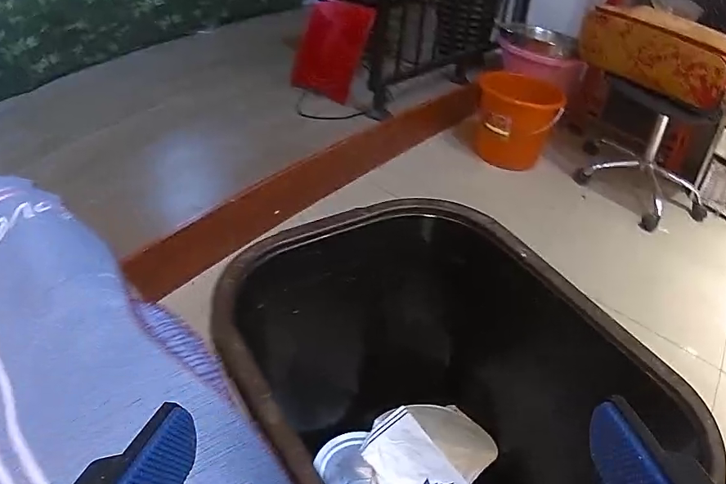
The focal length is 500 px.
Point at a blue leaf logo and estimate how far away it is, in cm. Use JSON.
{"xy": [433, 479], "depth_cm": 41.0}
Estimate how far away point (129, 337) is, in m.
0.19
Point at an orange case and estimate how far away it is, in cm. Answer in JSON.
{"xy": [662, 58], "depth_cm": 118.0}
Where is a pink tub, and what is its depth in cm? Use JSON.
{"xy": [544, 54], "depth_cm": 167.5}
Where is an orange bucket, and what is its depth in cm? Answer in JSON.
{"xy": [515, 119], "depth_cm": 149.2}
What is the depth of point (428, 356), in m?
0.43
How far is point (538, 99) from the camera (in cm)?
162.0
